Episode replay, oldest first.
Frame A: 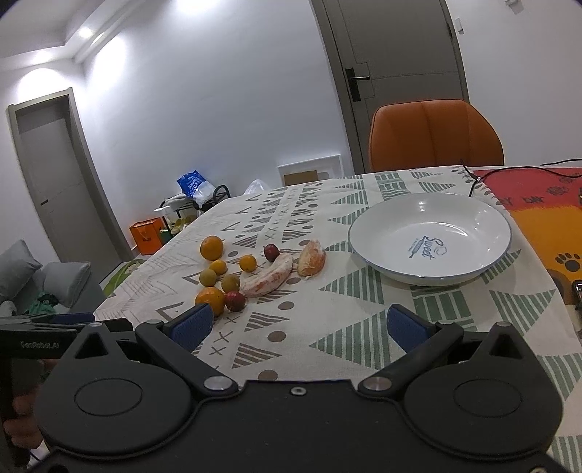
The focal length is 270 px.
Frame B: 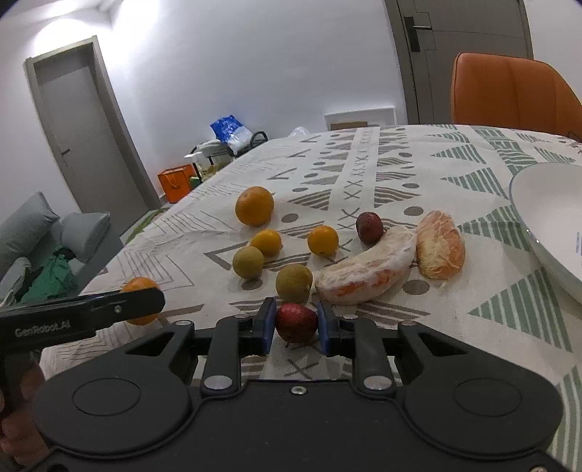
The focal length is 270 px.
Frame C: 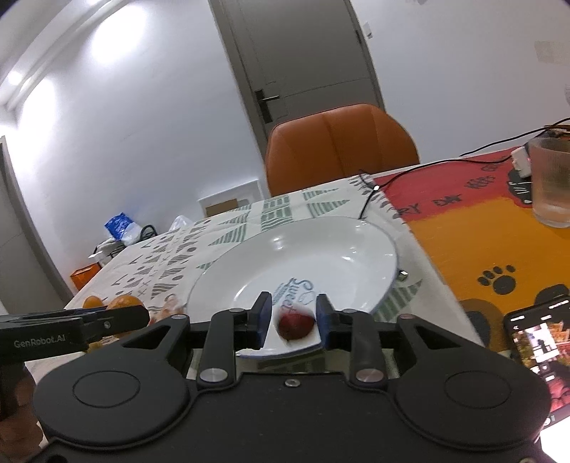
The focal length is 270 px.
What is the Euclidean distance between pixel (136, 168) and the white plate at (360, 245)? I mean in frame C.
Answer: 1.999 meters.
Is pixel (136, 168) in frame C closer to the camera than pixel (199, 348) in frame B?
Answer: No.
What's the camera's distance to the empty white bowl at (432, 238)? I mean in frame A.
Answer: 0.336 meters.
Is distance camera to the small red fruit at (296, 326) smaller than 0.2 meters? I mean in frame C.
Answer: Yes.
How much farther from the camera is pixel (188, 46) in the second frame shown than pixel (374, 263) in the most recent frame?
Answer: 1.352 meters.
